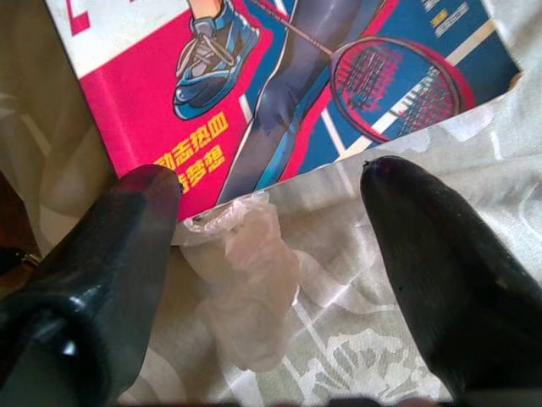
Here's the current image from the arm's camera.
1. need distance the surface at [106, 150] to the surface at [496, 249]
10.3 centimetres.
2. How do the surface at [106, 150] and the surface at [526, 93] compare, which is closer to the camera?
The surface at [106, 150].
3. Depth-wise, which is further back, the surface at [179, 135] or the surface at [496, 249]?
The surface at [179, 135].
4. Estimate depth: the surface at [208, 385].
13.3 centimetres.
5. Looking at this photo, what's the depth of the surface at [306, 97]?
11.7 centimetres.
